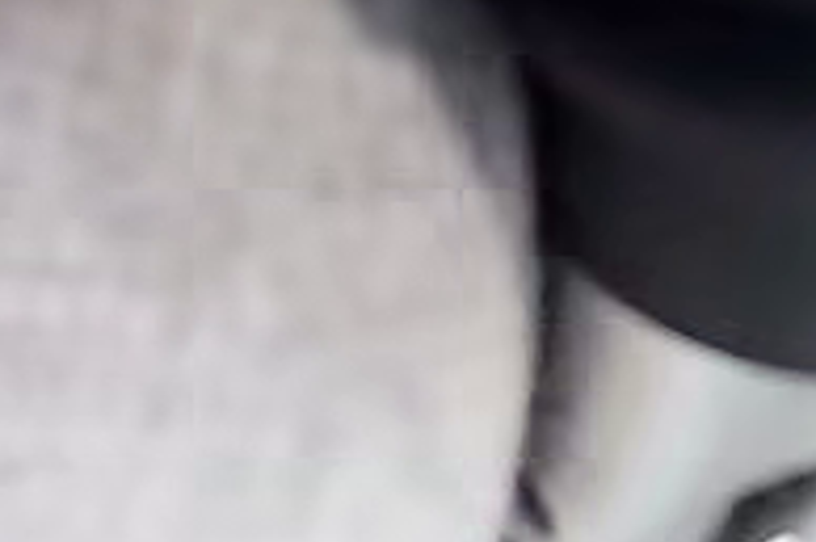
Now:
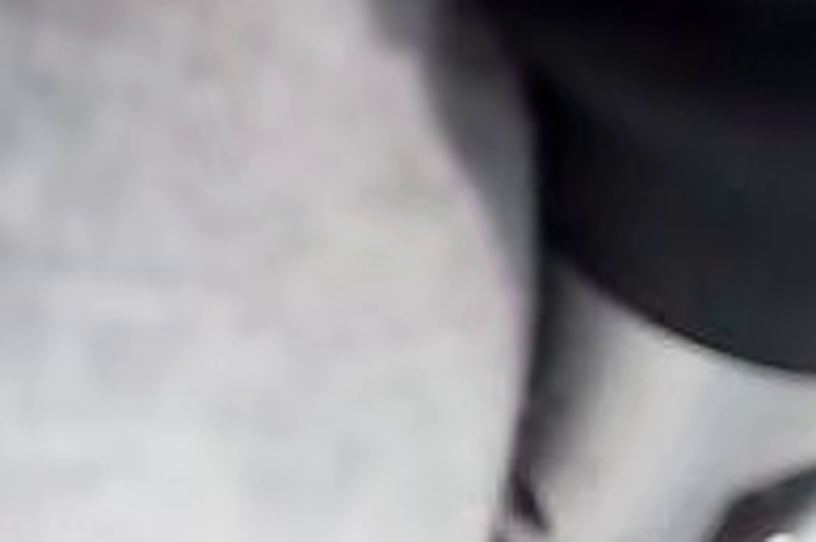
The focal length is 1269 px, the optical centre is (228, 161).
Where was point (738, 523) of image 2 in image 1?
on the gripper
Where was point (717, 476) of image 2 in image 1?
on the gripper
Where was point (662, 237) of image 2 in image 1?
on the gripper
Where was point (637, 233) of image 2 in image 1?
on the gripper
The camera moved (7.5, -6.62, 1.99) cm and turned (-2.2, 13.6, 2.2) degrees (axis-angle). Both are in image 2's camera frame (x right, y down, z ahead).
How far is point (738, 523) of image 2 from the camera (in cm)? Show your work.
Match in image 1: it moves with the camera, so can't triangulate
Depth ≈ 8.2 cm
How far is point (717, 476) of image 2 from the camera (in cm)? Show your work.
Match in image 1: it moves with the camera, so can't triangulate
Depth ≈ 7.8 cm
